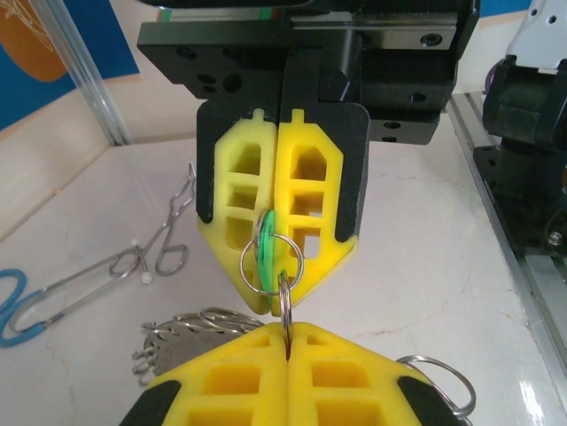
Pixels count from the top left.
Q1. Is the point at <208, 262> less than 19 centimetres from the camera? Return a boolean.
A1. false

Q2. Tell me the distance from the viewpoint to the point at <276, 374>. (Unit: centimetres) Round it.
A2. approx. 7 centimetres

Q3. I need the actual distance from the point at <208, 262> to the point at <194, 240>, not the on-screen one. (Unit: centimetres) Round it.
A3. approx. 5 centimetres

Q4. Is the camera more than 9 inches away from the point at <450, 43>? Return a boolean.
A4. false

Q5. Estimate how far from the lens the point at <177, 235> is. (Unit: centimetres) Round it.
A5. approx. 47 centimetres

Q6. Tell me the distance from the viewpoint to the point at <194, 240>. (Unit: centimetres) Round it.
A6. approx. 46 centimetres

